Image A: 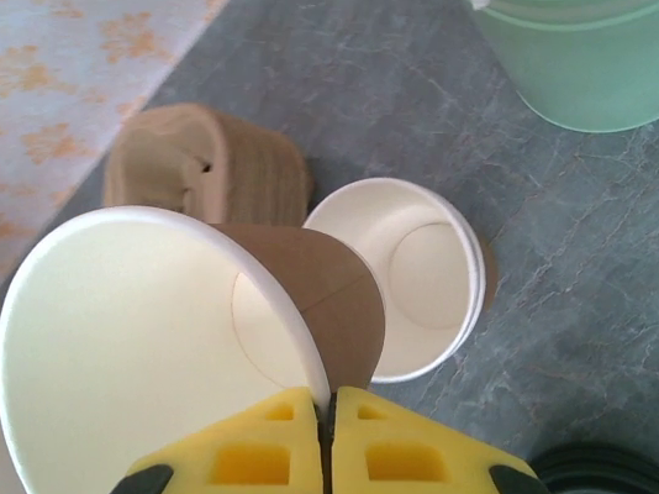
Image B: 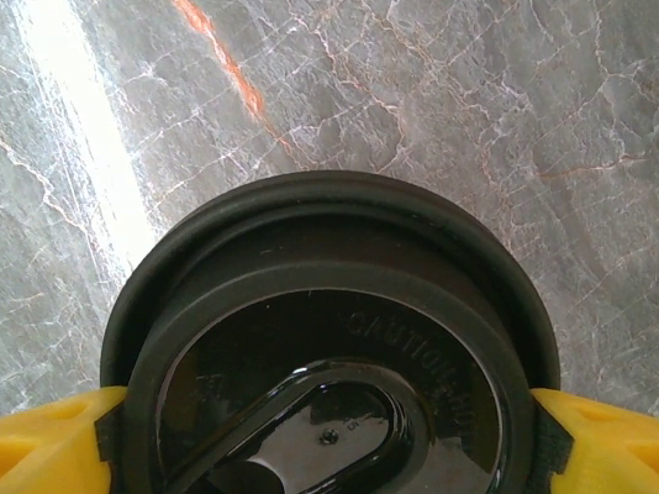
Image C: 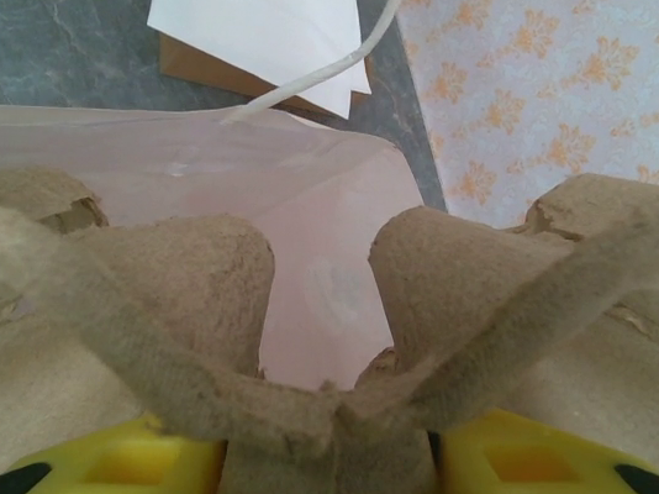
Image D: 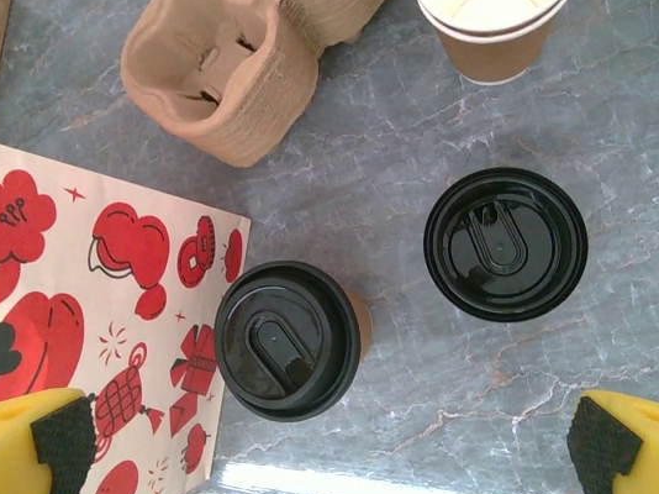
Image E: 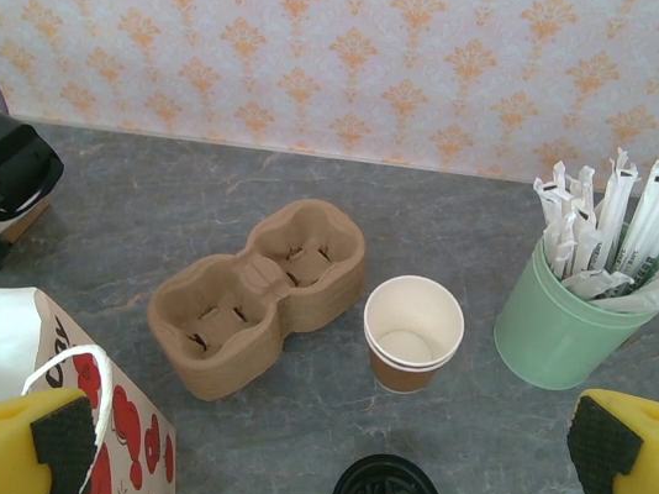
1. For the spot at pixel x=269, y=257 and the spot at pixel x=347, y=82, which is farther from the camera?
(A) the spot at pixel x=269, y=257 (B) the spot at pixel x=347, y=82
(B) the spot at pixel x=347, y=82
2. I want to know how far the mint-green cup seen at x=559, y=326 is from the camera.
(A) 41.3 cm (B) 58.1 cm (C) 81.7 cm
(A) 41.3 cm
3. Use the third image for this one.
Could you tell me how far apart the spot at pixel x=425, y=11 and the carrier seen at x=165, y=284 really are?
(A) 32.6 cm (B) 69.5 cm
(B) 69.5 cm
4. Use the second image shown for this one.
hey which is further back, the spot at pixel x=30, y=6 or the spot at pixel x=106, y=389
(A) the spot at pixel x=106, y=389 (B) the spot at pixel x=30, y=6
(B) the spot at pixel x=30, y=6
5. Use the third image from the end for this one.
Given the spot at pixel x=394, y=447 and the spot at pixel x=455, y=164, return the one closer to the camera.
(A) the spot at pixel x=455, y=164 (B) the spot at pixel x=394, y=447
(B) the spot at pixel x=394, y=447
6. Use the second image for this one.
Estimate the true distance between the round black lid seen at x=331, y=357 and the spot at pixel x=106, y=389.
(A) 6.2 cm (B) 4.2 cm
(B) 4.2 cm
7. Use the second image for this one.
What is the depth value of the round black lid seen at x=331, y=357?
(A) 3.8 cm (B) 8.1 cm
(B) 8.1 cm
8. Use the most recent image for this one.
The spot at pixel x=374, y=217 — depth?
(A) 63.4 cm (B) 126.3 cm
(A) 63.4 cm
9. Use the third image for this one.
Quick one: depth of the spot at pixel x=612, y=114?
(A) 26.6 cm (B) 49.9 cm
(B) 49.9 cm
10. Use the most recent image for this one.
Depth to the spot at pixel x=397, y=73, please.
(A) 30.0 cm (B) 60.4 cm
(B) 60.4 cm
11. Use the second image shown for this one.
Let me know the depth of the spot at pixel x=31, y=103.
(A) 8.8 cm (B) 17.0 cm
(B) 17.0 cm
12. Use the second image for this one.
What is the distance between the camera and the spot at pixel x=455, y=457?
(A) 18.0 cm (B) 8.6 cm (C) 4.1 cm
(B) 8.6 cm
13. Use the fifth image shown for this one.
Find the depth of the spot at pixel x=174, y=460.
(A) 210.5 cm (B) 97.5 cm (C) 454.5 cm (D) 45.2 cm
(D) 45.2 cm
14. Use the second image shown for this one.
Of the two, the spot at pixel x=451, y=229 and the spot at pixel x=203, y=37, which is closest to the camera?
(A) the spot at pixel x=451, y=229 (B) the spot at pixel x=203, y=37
(A) the spot at pixel x=451, y=229
